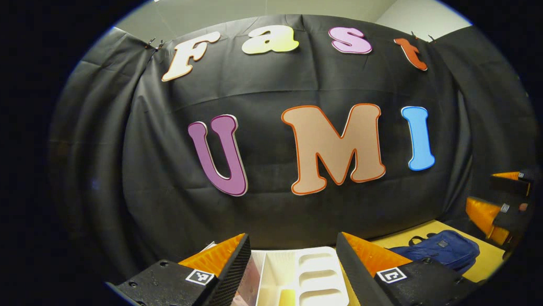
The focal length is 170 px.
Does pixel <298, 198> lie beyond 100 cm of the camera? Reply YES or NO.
NO
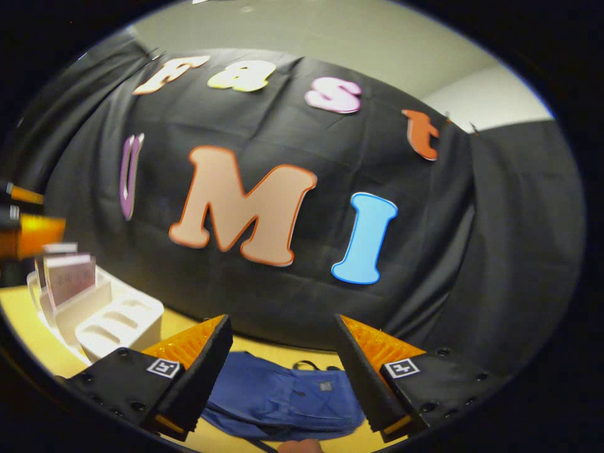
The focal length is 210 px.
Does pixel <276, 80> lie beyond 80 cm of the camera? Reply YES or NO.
NO
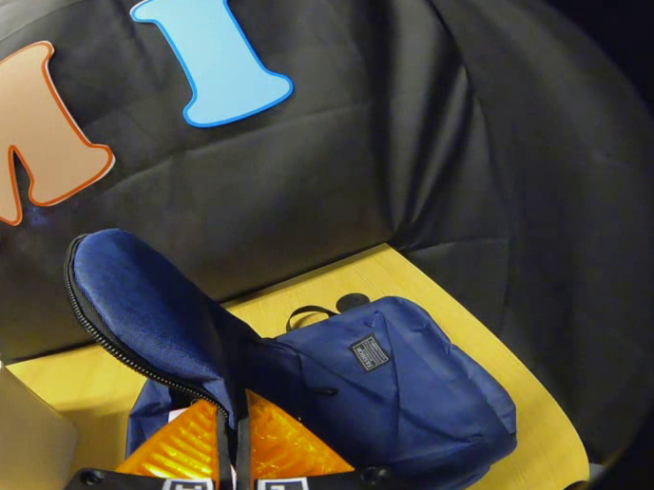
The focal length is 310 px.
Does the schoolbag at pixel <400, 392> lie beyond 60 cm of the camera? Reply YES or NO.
NO
